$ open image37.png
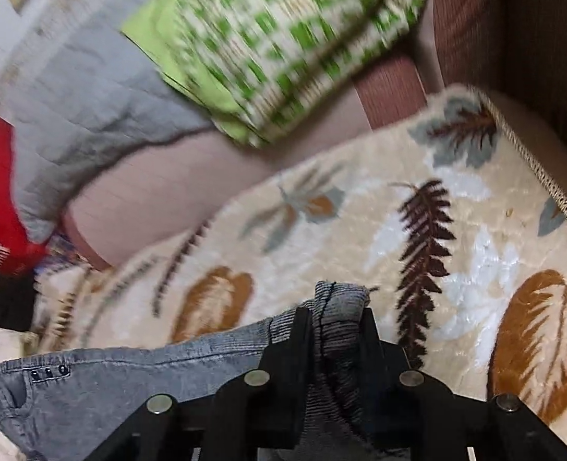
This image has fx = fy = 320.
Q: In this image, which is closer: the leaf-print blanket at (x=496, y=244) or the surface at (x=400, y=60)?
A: The leaf-print blanket at (x=496, y=244) is closer to the camera.
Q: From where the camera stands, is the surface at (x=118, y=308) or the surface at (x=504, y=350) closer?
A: The surface at (x=504, y=350) is closer.
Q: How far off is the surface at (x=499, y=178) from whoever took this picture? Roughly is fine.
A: 286mm, roughly.
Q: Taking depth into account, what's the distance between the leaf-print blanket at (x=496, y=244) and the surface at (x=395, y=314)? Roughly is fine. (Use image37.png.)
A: That's roughly 115mm.
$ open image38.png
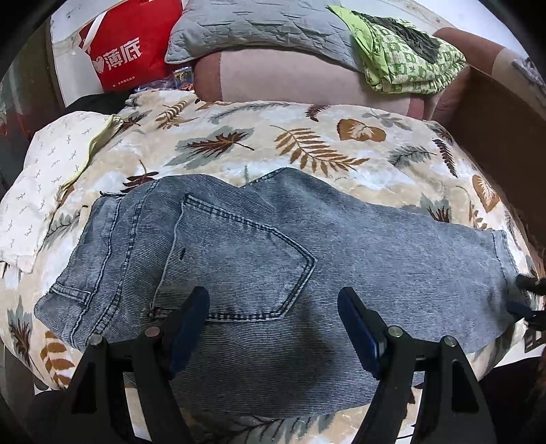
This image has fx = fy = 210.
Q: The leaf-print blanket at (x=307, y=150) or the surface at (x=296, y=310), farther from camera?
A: The leaf-print blanket at (x=307, y=150), by depth.
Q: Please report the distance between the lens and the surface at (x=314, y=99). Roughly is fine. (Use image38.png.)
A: That's 521mm.
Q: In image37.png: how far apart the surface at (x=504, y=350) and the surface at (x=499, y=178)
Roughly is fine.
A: It comes to 189mm.
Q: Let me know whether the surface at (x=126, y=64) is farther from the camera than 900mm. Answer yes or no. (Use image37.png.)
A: No.
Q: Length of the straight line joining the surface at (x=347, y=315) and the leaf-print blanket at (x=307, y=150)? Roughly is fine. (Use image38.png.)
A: roughly 297mm
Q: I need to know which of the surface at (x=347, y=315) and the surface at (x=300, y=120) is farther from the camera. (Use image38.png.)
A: Probably the surface at (x=300, y=120).
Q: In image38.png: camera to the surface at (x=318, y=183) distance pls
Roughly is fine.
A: 237mm.
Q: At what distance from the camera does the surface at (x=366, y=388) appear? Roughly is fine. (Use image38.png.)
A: 110mm, roughly.
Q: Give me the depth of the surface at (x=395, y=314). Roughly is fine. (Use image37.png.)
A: The camera is 265mm from the surface at (x=395, y=314).
